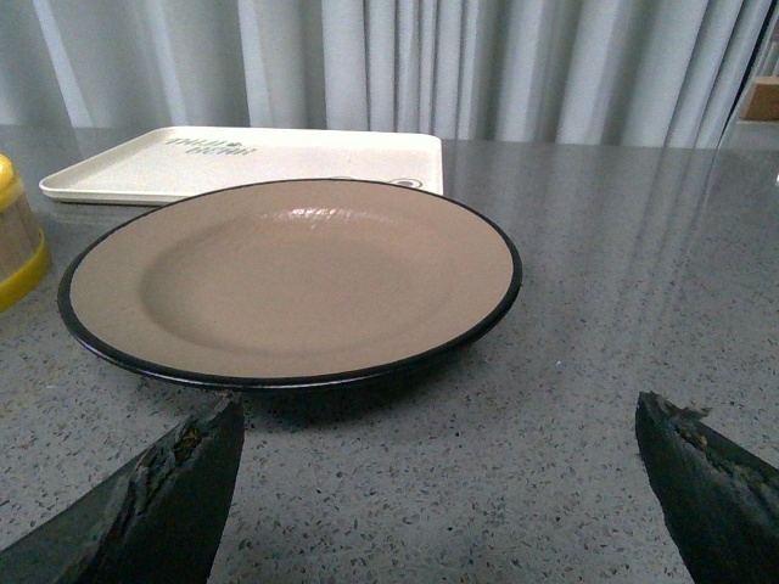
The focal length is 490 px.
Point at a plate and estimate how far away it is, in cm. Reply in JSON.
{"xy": [292, 286], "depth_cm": 28.4}
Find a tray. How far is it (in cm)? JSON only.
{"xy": [244, 164], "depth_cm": 56.2}
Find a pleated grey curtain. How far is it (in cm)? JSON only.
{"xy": [487, 61], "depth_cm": 64.1}
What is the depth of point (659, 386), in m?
0.239
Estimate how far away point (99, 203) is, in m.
0.444
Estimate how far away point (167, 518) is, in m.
0.072
